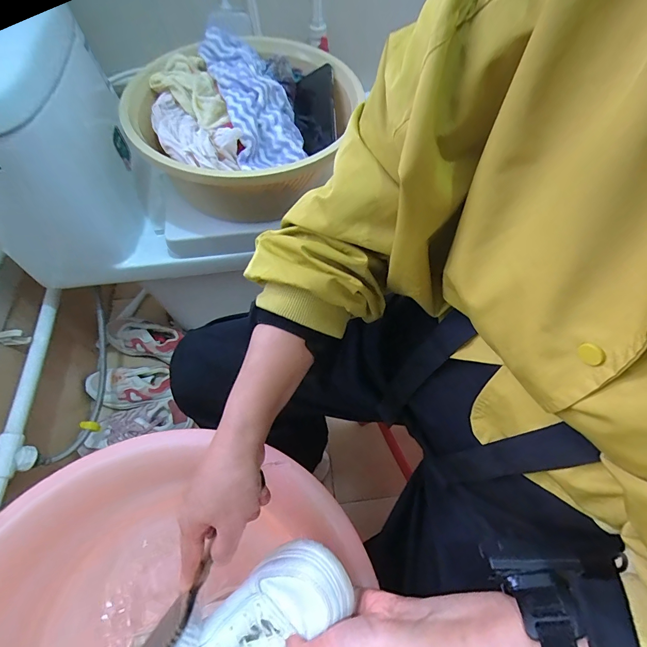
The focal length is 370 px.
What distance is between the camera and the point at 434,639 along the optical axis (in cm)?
25.6

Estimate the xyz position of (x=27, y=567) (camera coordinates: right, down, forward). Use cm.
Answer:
(-28.6, 23.6, 35.3)

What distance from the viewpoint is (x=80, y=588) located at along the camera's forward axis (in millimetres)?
381

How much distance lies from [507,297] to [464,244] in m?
0.045

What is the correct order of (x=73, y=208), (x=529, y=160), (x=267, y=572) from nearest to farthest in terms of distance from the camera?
(x=529, y=160), (x=267, y=572), (x=73, y=208)

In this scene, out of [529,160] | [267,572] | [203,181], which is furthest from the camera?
[203,181]

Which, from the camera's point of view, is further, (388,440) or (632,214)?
(388,440)

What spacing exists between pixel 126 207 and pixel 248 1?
0.531m

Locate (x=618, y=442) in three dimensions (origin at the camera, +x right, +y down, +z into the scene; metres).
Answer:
(0.164, 0.066, 0.203)

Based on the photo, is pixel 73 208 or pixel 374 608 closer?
pixel 374 608

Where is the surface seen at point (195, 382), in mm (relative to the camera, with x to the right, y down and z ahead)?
(-166, 76, 473)

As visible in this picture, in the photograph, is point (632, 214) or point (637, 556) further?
point (637, 556)

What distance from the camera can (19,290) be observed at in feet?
2.350

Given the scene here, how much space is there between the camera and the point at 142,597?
412 mm

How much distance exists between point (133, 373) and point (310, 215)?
0.718 metres

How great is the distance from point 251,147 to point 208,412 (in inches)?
15.14

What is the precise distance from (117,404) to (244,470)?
724 mm

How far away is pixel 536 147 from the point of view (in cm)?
18.9

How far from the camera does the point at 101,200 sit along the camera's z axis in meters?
0.624

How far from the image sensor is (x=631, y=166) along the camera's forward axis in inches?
6.45

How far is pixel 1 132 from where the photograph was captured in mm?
414

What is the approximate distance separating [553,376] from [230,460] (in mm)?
233

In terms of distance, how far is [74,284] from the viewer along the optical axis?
0.636 m
